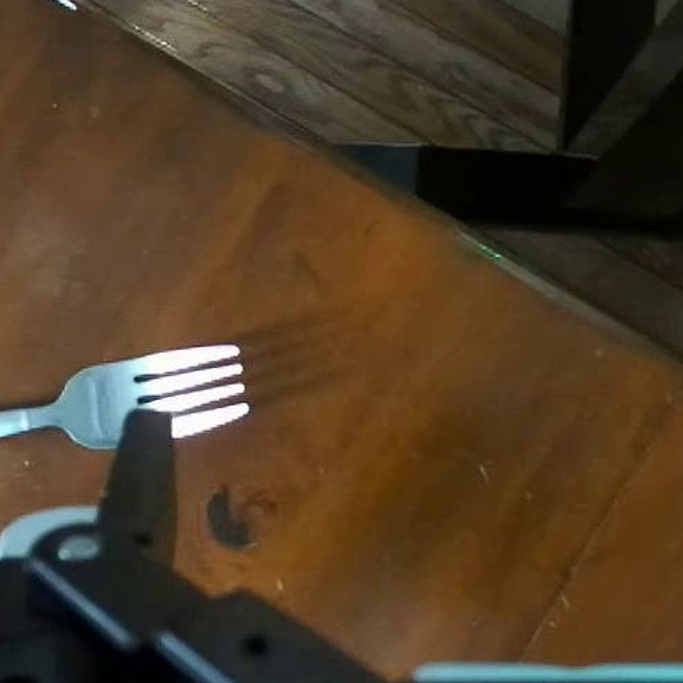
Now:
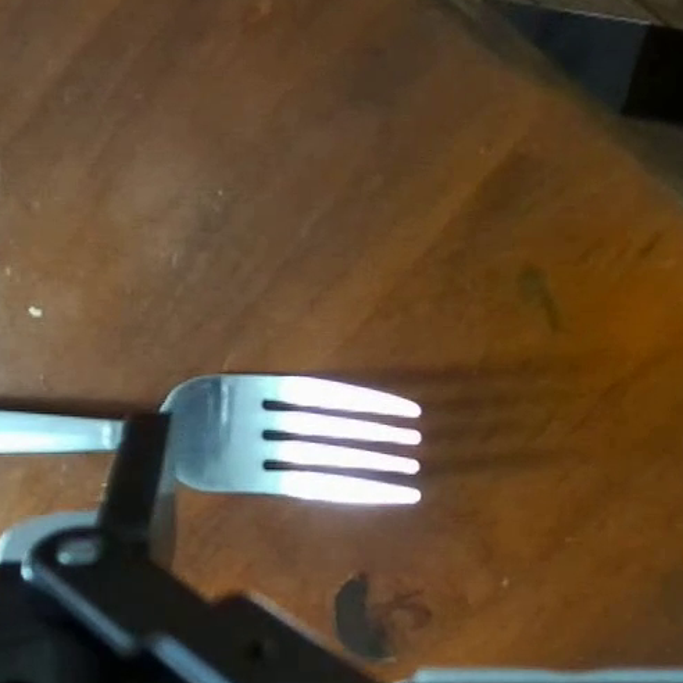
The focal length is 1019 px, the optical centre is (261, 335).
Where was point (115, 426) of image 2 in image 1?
[30, 414]
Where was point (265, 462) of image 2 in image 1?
hidden
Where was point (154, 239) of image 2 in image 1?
[40, 279]
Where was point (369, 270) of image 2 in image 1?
[193, 274]
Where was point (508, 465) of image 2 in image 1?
[307, 387]
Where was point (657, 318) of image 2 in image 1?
[383, 272]
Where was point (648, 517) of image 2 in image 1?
[403, 402]
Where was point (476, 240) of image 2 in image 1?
[260, 242]
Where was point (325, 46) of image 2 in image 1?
[141, 133]
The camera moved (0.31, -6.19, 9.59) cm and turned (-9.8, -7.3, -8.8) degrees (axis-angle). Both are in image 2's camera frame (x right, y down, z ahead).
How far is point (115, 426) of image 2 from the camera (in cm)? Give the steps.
Same point in image 1: (30, 414)
Lens distortion: small
Corrected for the turn = (30, 414) rotated by (9.8, 7.3, 8.8) degrees = (167, 214)
Parallax in y = 214 - 426 = -212 px
Pixels from centre = 214 - 335 = -121 px
Depth = (focal length * move down - pixels from centre * move ahead) / parallax = (1019 * (-6.19) - (-121) * 9.59) / (-212) = (-6307.61 - (-1160.39)) / (-212) = -5147.22 / (-212) = 24.3 cm
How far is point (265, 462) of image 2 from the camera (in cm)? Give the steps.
Same point in image 1: hidden, so can't triangulate
Estimated depth ~ 23.7 cm
